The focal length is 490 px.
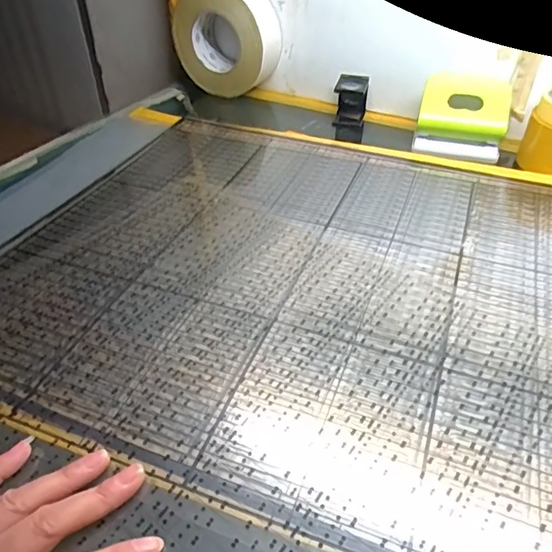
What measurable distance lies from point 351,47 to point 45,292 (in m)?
0.517

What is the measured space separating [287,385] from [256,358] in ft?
0.101

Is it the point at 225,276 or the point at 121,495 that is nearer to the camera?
the point at 121,495

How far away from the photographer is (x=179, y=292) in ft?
1.257

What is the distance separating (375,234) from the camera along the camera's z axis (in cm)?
44.9

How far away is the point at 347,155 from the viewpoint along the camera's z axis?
573 millimetres

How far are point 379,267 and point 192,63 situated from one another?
1.577 feet

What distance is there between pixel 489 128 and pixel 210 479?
497mm

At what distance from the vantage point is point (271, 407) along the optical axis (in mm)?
301

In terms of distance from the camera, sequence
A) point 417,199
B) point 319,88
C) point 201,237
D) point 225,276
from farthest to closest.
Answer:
point 319,88 > point 417,199 > point 201,237 > point 225,276

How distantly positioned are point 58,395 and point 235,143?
386mm

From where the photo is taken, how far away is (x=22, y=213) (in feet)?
1.630

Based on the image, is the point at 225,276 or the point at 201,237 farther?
the point at 201,237

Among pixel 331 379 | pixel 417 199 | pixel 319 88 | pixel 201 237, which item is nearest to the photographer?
pixel 331 379

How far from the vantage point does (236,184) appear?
1.715ft

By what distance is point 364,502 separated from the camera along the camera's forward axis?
0.835 feet

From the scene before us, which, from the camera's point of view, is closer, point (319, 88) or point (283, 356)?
point (283, 356)

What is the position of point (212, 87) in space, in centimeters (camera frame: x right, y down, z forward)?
(-9.5, -28.1, 73.5)

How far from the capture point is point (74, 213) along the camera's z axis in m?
0.474

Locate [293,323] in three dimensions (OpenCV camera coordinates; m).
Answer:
(0.013, 0.035, 0.359)

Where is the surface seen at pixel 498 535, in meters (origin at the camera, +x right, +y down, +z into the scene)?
(0.112, 0.131, 0.241)

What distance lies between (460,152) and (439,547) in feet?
1.542

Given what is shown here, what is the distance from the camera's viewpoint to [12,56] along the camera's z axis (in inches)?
46.60
